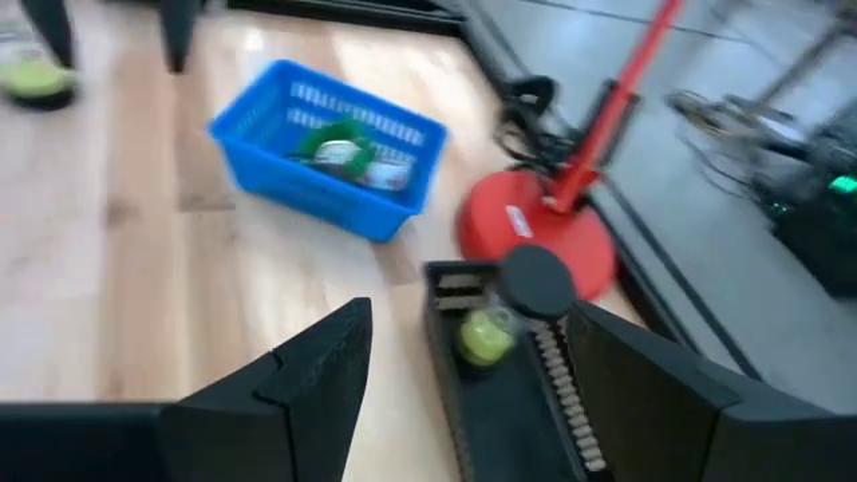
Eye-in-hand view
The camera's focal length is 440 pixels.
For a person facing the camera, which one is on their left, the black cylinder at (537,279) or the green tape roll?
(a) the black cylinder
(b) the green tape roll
(a)
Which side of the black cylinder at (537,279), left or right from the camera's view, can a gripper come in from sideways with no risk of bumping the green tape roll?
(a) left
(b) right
(b)
